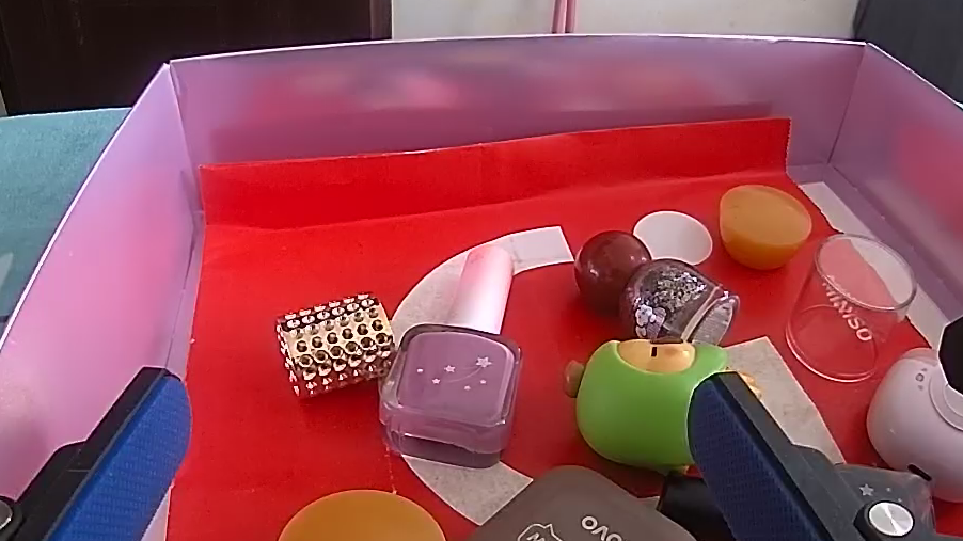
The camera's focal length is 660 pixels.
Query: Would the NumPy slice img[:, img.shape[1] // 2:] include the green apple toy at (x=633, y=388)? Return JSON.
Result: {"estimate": "yes"}
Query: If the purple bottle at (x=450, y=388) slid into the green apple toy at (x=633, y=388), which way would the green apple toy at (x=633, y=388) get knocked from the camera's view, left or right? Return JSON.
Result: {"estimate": "right"}
